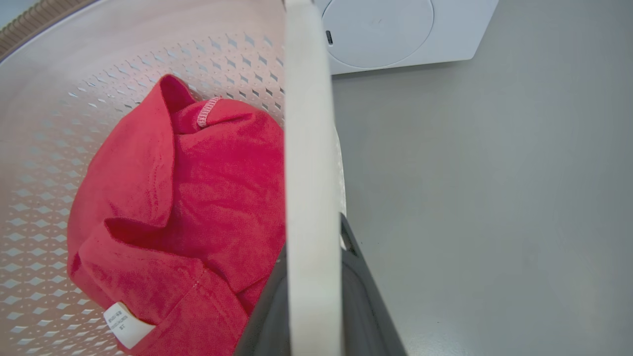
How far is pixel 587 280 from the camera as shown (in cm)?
19.4
